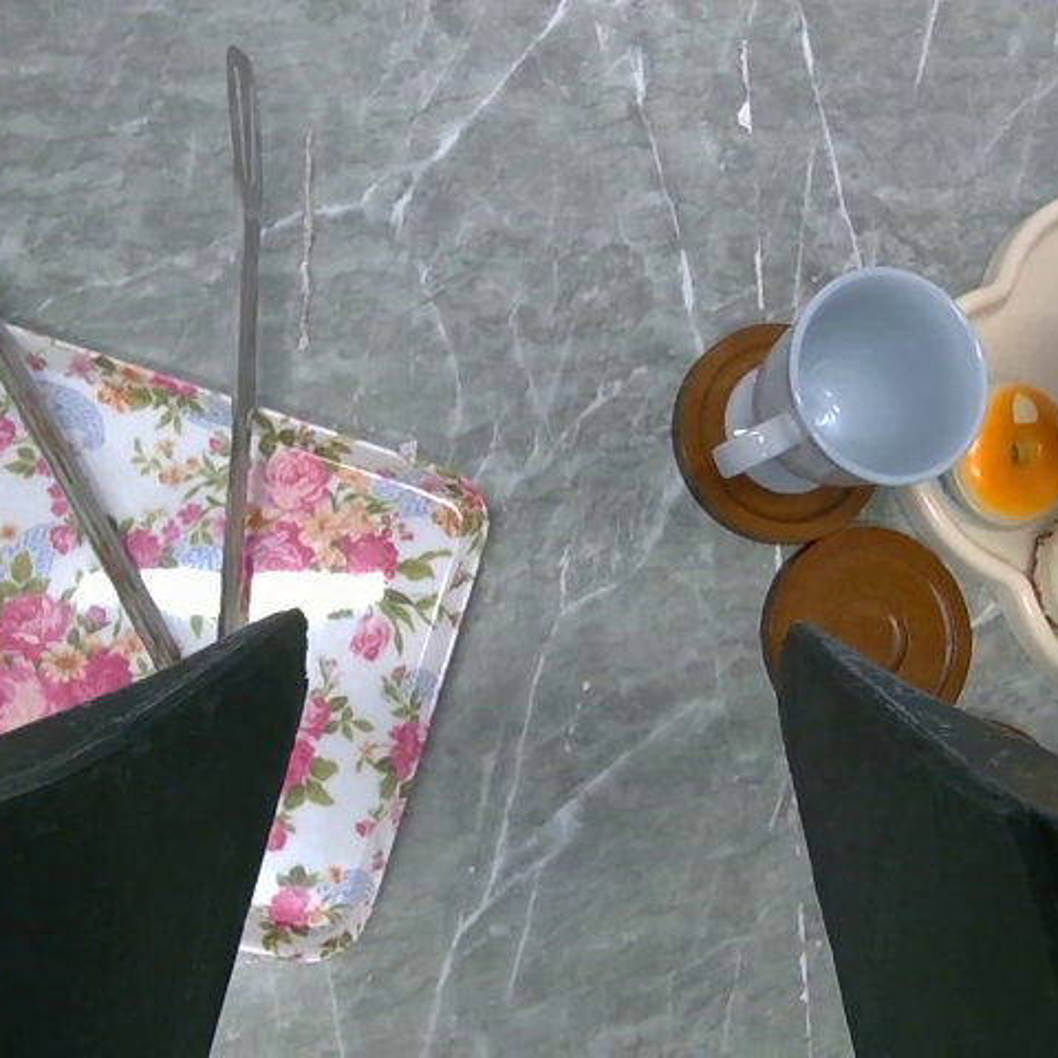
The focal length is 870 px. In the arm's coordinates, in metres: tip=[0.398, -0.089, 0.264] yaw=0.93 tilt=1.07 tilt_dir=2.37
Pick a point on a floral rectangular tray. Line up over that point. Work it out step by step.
Floral rectangular tray: at (1, 629)
Going straight down, the gripper lands at: (441, 662)
Offset right in the image ≈ -0.177 m
Offset up in the image ≈ 0.010 m
Image right, in the arm's axes = (cos(yaw), sin(yaw)) = (cos(0.93), sin(0.93)) = (0.598, 0.802)
Image up, in the arm's axes = (-sin(yaw), cos(yaw)) = (-0.802, 0.598)
Move = offset right * image right + offset up * image up = -0.177 * (0.598, 0.802) + 0.010 * (-0.802, 0.598) = (-0.114, -0.136) m
New position = tip + move = (0.398, -0.089) + (-0.114, -0.136) = (0.284, -0.225) m
Distance to move = sqrt((-0.114)^2 + (-0.136)^2) = 0.177 m
Lined up before the move (within 0.02 m)? 0.177 >= 0.02, so no
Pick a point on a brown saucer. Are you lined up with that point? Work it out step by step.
Brown saucer: at (869, 585)
Going straight down, the gripper lands at: (441, 662)
Offset right in the image ≈ 0.208 m
Offset up in the image ≈ 0.042 m
Image right, in the arm's axes = (cos(yaw), sin(yaw)) = (cos(0.93), sin(0.93)) = (0.598, 0.802)
Image up, in the arm's axes = (-sin(yaw), cos(yaw)) = (-0.802, 0.598)
Move = offset right * image right + offset up * image up = 0.208 * (0.598, 0.802) + 0.042 * (-0.802, 0.598) = (0.091, 0.192) m
New position = tip + move = (0.398, -0.089) + (0.091, 0.192) = (0.489, 0.103) m
Distance to move = sqrt(0.091^2 + 0.192^2) = 0.212 m
Lined up (within 0.02 m)? 0.212 >= 0.02, so no
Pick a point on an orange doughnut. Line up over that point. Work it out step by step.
Orange doughnut: at (1015, 472)
Going straight down, the gripper lands at: (441, 662)
Offset right in the image ≈ 0.273 m
Offset up in the image ≈ 0.096 m
Image right, in the arm's axes = (cos(yaw), sin(yaw)) = (cos(0.93), sin(0.93)) = (0.598, 0.802)
Image up, in the arm's axes = (-sin(yaw), cos(yaw)) = (-0.802, 0.598)
Move = offset right * image right + offset up * image up = 0.273 * (0.598, 0.802) + 0.096 * (-0.802, 0.598) = (0.086, 0.276) m
New position = tip + move = (0.398, -0.089) + (0.086, 0.276) = (0.484, 0.187) m
Distance to move = sqrt(0.086^2 + 0.276^2) = 0.289 m
Lined up before the move (within 0.02 m)? 0.289 >= 0.02, so no
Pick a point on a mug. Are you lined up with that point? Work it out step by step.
Mug: at (869, 395)
Going straight down, the gripper lands at: (441, 662)
Offset right in the image ≈ 0.185 m
Offset up in the image ≈ 0.123 m
Image right, in the arm's axes = (cos(yaw), sin(yaw)) = (cos(0.93), sin(0.93)) = (0.598, 0.802)
Image up, in the arm's axes = (-sin(yaw), cos(yaw)) = (-0.802, 0.598)
Move = offset right * image right + offset up * image up = 0.185 * (0.598, 0.802) + 0.123 * (-0.802, 0.598) = (0.012, 0.222) m
New position = tip + move = (0.398, -0.089) + (0.012, 0.222) = (0.410, 0.133) m
Distance to move = sqrt(0.012^2 + 0.222^2) = 0.222 m
Lined up (within 0.02 m)? 0.222 >= 0.02, so no
